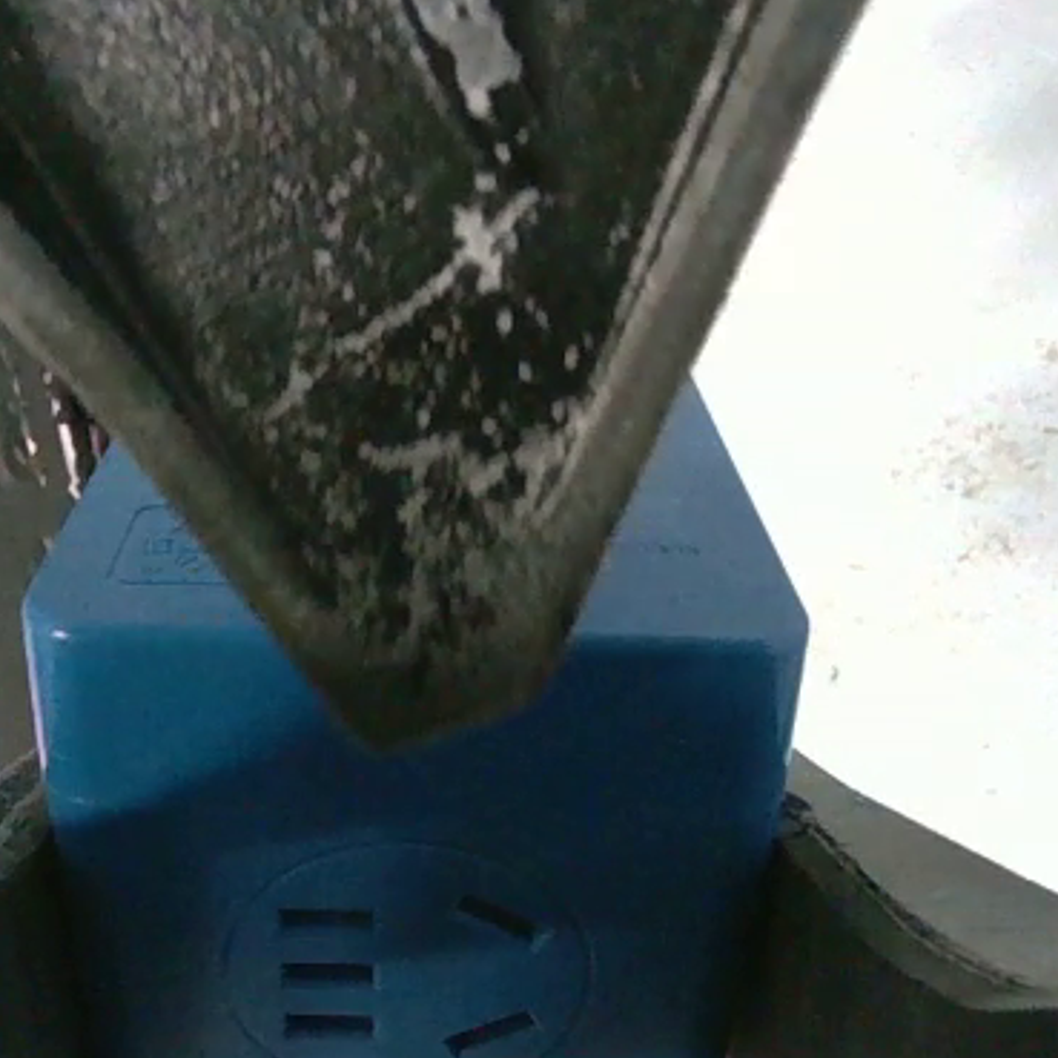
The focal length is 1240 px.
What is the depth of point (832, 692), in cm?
30.6
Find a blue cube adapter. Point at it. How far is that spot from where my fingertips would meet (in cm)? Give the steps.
Where the fingertips would meet: pixel (408, 718), depth ~ 14.9 cm
Blue cube adapter: pixel (408, 941), depth ~ 9.8 cm
Ahead = object depth - fingertip depth = 9.8 - 14.9 = -5.1 cm
Right of the fingertips ~ 0.0 cm
Down from the fingertips ~ 1.2 cm
Straight-line distance = sqrt(ahead**2 + right**2 + down**2) = sqrt((-5.1)**2 + 0.0**2 + 1.2**2) = 5.2 cm
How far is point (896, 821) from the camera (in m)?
0.10
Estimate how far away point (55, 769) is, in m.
0.09
